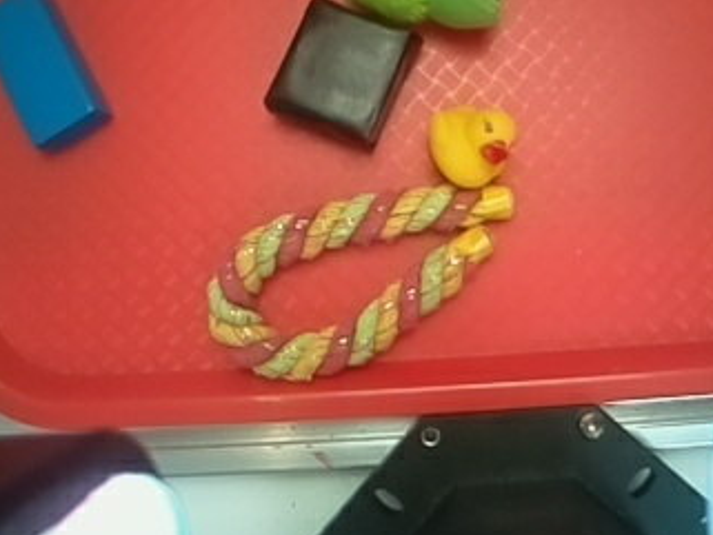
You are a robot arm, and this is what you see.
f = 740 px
1. Say the depth of the spot at (303, 3). In centimeters, please. Answer in JSON.
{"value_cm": 29.4}
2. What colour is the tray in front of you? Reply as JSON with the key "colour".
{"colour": "red"}
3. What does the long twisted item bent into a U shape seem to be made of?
Twisted strands, like rope
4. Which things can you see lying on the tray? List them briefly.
Blue block, dark square block, toy duck, twisted multicoloured rope, and a partly visible green object
5. What is the depth value of the blue block at pixel (45, 67) in centimeters? Answer in JSON.
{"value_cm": 29.3}
